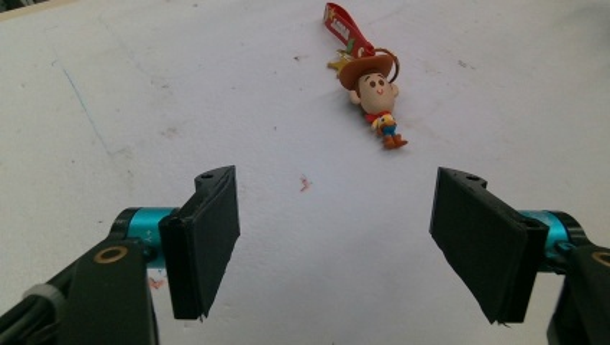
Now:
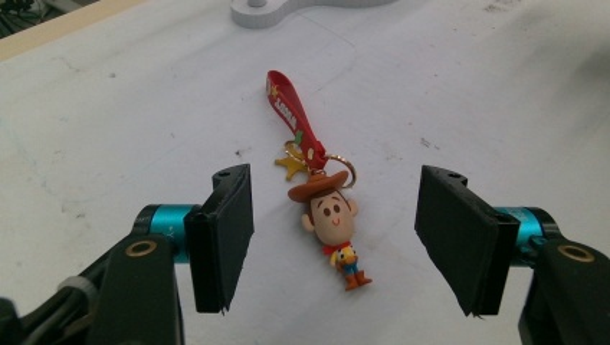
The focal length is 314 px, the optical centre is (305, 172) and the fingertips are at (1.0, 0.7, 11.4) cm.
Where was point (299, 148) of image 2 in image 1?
[349, 54]
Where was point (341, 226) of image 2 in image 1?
[384, 96]
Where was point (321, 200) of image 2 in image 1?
[368, 76]
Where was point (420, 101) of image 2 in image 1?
[460, 37]
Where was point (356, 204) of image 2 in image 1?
[397, 89]
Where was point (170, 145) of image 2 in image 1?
[239, 50]
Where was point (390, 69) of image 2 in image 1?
[434, 15]
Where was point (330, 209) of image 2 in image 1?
[375, 82]
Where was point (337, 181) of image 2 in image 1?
[383, 64]
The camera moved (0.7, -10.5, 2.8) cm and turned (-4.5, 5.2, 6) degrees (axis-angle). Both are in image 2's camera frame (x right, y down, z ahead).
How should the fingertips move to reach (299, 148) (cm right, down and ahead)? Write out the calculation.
Match in image 1: (349, 54)
Lens distortion: small
Corrected for the turn = (349, 54) rotated by (4.5, -5.2, -6) degrees = (307, 23)
Shift in y = 23 − 148 = -125 px
Pixels from centre = 23 − 172 = -149 px
Depth = (focal length × move down − pixels from centre × move ahead) ÷ shift = (314 × (-10.5) − (-149) × 2.8) ÷ (-125) = (-3297 − (-417.2)) ÷ (-125) = -2879.8 ÷ (-125) = 23.0 cm
Right of the camera = (x − centre x) × depth ÷ focal length = (299 − 305) × 23.0 ÷ 314 = -0.4 cm
Down from the camera = (y − centre y) × depth ÷ focal length = (148 − 172) × 23.0 ÷ 314 = -1.8 cm
From the fingertips = (right, down, depth) − fingertips = (-0.4, -1.8, 23.0) − (1.0, 0.7, 11.4) = (-1.4, -2.5, 11.6) cm
Is that point where the fingertips would close? no
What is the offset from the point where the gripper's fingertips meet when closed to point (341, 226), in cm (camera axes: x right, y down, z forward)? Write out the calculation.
Match in image 1: (384, 96)
Lens distortion: small
Corrected for the turn = (384, 96) rotated by (4.5, -5.2, -6) degrees = (346, 64)
Shift in y = 64 − 226 = -162 px
Pixels from centre = 64 − 172 = -108 px
Depth = (focal length × move down − pixels from centre × move ahead) ÷ shift = (314 × (-10.5) − (-108) × 2.8) ÷ (-162) = (-3297 − (-302.4)) ÷ (-162) = -2994.6 ÷ (-162) = 18.5 cm
Right of the camera = (x − centre x) × depth ÷ focal length = (341 − 305) × 18.5 ÷ 314 = 2.1 cm
Down from the camera = (y − centre y) × depth ÷ focal length = (226 − 172) × 18.5 ÷ 314 = 3.2 cm
From the fingertips = (right, down, depth) − fingertips = (2.1, 3.2, 18.5) − (1.0, 0.7, 11.4) = (1.1, 2.5, 7.1) cm
Is that point where the fingertips would close? no
